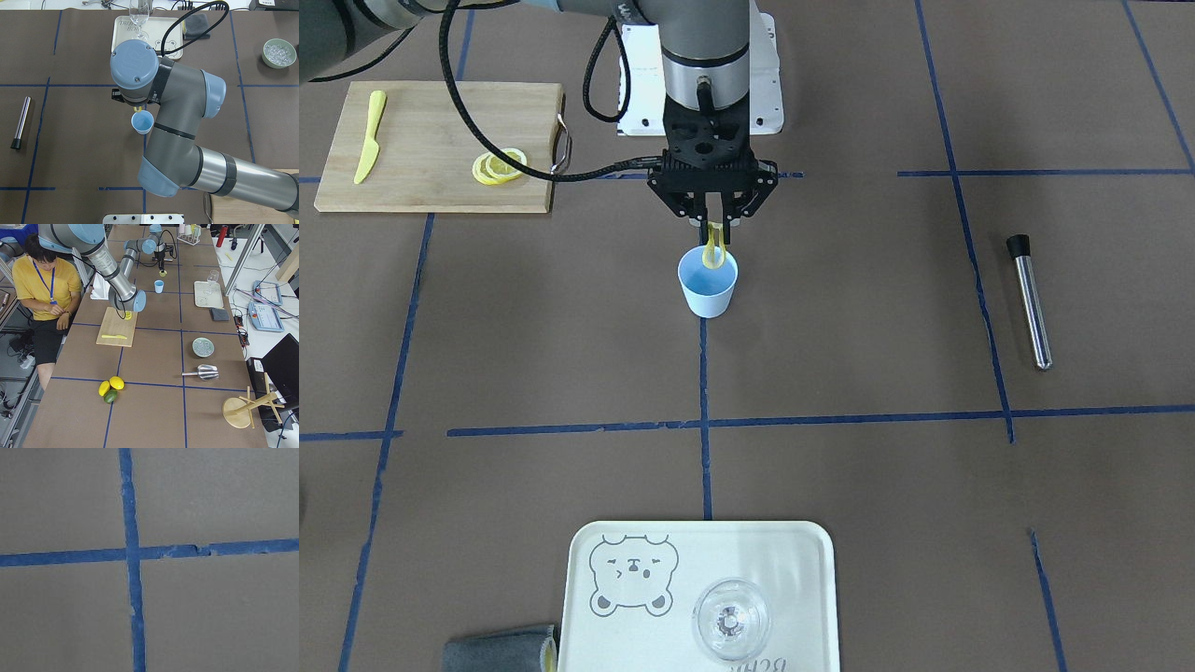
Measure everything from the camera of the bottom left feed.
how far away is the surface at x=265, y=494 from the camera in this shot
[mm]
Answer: 390 millimeters
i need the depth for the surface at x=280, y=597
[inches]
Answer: 14.5 inches
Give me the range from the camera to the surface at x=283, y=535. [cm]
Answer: 38.2 centimeters
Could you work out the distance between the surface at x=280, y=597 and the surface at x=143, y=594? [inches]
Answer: 4.0 inches
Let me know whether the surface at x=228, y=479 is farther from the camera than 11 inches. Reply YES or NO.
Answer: YES
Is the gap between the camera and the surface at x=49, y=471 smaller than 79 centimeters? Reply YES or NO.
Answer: YES
